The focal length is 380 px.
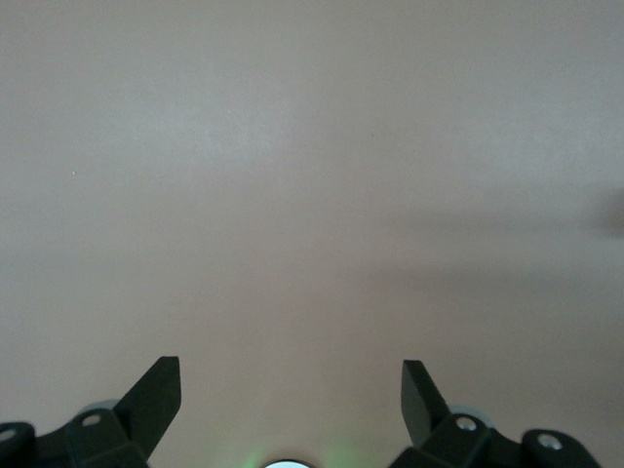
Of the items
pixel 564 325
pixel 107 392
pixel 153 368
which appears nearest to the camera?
pixel 153 368

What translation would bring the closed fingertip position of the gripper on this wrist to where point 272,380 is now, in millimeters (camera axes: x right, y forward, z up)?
(-68, 527, -199)

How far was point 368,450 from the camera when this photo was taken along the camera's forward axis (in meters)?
0.709

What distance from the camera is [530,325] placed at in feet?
2.139

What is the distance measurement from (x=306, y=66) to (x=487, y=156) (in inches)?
12.69

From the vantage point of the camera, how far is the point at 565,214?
615mm

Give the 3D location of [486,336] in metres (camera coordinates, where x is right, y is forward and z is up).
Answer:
(0.300, 0.659, -0.173)

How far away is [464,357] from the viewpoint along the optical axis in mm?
667

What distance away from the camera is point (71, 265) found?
66.7cm

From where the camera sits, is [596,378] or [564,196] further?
[596,378]

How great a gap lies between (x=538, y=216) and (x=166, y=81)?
0.645 metres

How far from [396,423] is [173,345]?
1.429ft

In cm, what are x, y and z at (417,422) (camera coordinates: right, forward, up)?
(3.5, 12.7, -6.2)

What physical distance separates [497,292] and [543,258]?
9.2 cm

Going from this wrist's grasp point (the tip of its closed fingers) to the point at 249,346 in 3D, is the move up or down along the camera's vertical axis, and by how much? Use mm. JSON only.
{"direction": "down", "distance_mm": 133}

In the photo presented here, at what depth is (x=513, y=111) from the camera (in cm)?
59.0

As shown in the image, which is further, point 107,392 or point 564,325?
point 107,392

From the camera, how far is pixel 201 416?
0.711m

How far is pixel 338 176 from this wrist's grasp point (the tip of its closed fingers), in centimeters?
48.6

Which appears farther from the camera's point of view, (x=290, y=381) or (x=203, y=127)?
(x=290, y=381)

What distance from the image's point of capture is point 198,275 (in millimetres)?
661

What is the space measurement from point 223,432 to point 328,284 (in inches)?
14.02

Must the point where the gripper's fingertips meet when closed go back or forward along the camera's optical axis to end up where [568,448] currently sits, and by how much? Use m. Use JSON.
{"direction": "back", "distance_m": 0.071}

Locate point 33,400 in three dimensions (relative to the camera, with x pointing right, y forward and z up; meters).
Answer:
(-0.540, 0.719, -0.311)

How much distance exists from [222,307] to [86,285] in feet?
0.819

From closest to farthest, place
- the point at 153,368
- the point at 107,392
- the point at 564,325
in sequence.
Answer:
the point at 153,368, the point at 564,325, the point at 107,392

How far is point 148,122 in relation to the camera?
2.024 ft
